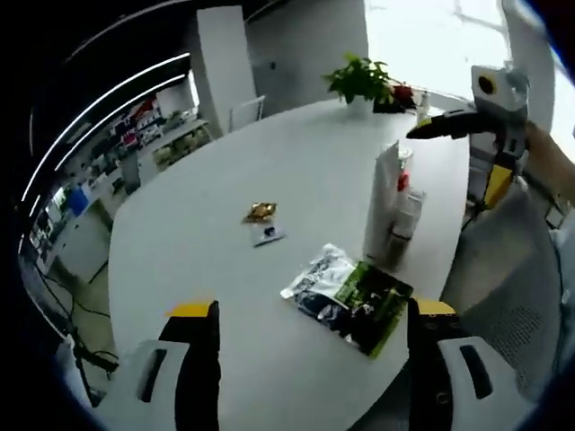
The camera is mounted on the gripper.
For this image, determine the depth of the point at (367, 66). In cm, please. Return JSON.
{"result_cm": 70.6}
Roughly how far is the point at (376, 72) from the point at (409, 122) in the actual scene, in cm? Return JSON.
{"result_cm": 31.2}
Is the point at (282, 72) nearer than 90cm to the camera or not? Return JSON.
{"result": false}
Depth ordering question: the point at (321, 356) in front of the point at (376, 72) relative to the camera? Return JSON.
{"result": true}
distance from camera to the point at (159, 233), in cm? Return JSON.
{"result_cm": 41.0}
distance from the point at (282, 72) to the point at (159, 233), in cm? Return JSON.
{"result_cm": 286.0}
